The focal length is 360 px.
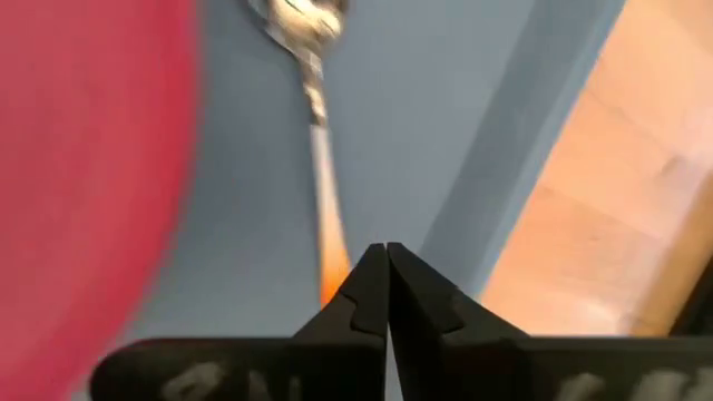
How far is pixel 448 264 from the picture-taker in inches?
6.36

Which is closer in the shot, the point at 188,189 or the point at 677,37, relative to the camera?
the point at 188,189

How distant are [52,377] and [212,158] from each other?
9.1cm

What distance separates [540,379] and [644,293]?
0.812ft

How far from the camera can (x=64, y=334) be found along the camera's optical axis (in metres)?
0.119

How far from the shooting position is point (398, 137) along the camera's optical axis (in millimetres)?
144

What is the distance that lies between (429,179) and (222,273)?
0.090 meters

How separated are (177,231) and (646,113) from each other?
0.226 m

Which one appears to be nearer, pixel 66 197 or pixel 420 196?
pixel 66 197

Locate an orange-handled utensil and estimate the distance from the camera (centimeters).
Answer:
(324,167), 13.4 centimeters

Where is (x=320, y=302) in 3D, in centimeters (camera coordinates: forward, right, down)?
(14.7, -1.4, 4.1)

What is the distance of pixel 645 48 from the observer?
0.568 feet

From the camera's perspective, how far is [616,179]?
0.189 m

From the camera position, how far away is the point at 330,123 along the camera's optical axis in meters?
0.131

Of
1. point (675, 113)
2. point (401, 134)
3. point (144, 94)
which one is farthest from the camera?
point (675, 113)

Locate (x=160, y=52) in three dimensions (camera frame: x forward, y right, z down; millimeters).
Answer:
(107, -58, -44)

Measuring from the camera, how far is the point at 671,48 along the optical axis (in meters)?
0.177

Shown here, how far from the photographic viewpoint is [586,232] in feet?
0.632
